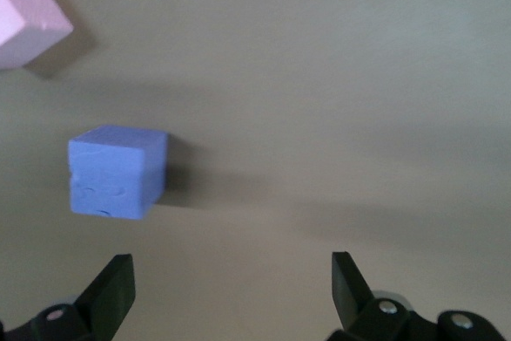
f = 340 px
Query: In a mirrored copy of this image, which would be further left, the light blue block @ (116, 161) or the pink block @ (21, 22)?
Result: The light blue block
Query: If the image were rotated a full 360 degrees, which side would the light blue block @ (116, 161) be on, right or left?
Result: Left
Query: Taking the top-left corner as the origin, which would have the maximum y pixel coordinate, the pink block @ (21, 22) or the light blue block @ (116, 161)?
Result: The light blue block
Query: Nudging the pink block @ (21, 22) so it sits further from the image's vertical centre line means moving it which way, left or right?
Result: Left
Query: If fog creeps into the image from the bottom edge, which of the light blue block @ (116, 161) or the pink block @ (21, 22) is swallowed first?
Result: The light blue block
